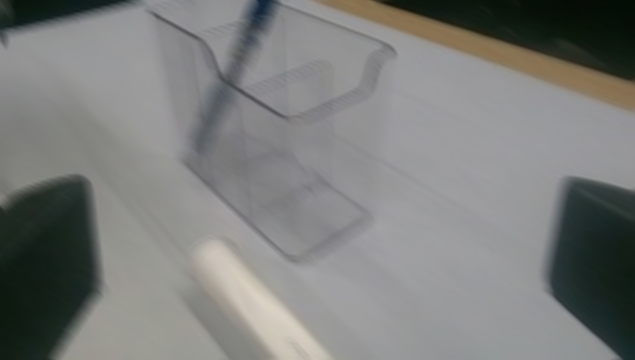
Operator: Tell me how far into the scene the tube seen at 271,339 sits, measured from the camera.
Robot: ~18.6cm
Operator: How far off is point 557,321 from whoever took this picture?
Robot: ~22.4cm
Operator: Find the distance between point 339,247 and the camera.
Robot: ~25.6cm
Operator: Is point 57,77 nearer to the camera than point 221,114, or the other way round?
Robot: point 221,114
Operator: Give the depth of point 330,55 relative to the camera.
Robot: ~24.4cm
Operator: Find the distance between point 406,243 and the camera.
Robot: ~26.0cm
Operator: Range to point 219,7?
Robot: ~27.9cm
